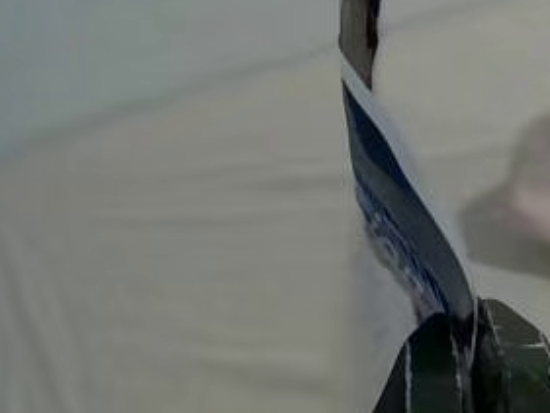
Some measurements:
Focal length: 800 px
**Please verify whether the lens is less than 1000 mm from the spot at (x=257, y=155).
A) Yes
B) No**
A

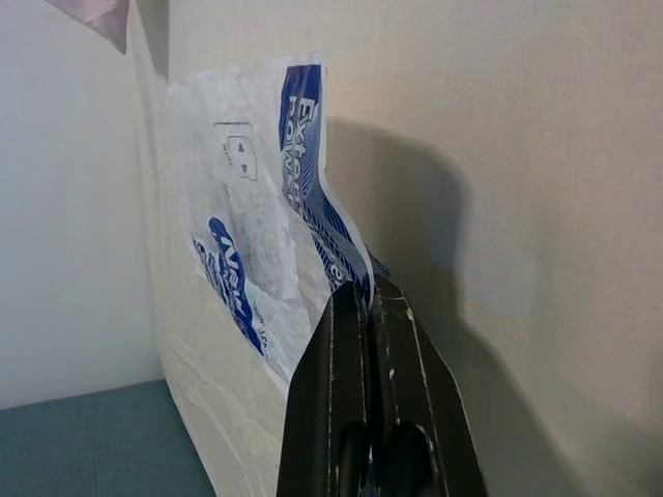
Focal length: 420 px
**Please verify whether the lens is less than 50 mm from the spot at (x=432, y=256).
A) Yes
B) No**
B

